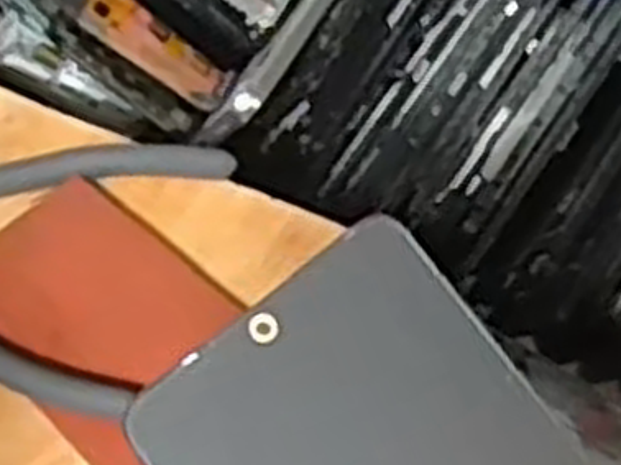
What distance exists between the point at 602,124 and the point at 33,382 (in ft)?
0.817

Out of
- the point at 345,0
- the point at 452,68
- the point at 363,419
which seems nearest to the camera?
the point at 363,419

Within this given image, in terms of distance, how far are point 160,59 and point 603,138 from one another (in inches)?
6.89

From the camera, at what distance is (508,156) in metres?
0.533

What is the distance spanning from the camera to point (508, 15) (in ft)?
1.882

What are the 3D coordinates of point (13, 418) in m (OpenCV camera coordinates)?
(-0.086, 0.054, 0.383)

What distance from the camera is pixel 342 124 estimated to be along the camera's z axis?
0.546 m

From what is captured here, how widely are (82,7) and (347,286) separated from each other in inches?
9.91

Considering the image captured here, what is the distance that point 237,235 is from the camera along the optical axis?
0.412 m

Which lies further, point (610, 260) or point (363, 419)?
point (610, 260)

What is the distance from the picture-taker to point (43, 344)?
38.9 cm

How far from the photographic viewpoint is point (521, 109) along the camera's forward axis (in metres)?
0.546

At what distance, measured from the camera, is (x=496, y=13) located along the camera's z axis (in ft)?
1.884

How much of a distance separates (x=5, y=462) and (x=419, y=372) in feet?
0.506

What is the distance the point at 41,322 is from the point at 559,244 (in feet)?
0.676

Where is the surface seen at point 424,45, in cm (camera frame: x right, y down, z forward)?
(5.2, -8.4, 58.0)

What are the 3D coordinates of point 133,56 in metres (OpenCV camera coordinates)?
(-0.065, -0.066, 0.491)

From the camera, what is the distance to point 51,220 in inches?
16.16

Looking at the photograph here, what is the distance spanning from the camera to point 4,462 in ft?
1.230

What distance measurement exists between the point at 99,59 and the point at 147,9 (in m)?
0.027

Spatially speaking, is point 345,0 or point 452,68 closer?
point 345,0

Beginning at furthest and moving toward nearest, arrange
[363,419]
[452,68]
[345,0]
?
[452,68], [345,0], [363,419]
